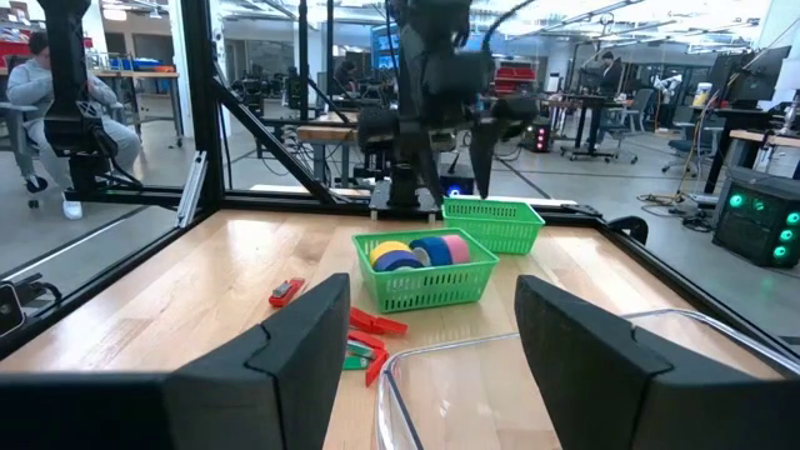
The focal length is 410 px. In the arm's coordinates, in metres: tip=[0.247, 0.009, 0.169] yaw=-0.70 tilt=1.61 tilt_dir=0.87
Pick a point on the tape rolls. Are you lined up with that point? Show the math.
Tape rolls: pixel (419, 254)
Where the gripper would land if lowered straight down: below the image
Error right in the image ≈ 0.017 m
Error up in the image ≈ 0.344 m
Image right, in the arm's axes = (cos(yaw), sin(yaw)) = (cos(-0.70), sin(-0.70)) = (0.765, -0.644)
Image up, in the arm's axes = (-sin(yaw), cos(yaw)) = (0.644, 0.765)
Move = error right * image right + error up * image up = 0.017 * (0.765, -0.644) + 0.344 * (0.644, 0.765) = (0.235, 0.252) m
New position = tip + move = (0.247, 0.009) + (0.235, 0.252) = (0.482, 0.261) m
Distance to move = sqrt(0.235^2 + 0.252^2) = 0.345 m
Lined up (within 0.02 m)? 0.345 >= 0.02, so no
